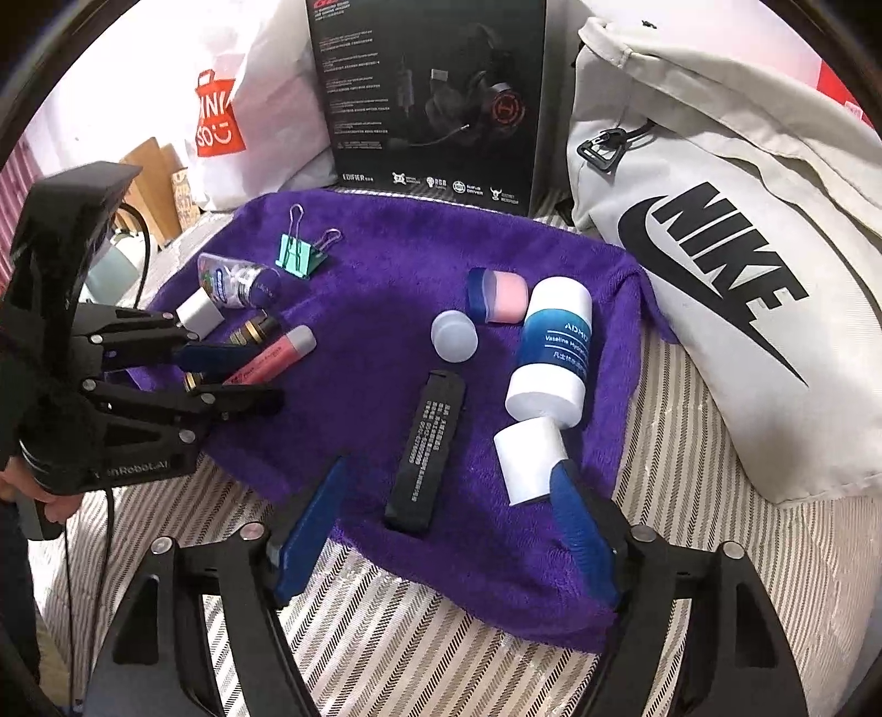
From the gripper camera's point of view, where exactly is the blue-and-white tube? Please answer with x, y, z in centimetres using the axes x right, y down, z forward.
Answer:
(4.6, -0.9, 14.4)
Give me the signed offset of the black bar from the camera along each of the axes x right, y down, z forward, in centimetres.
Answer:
(-0.9, 3.5, 14.7)
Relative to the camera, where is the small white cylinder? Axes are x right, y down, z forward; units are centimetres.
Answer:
(3.2, 3.3, 12.8)
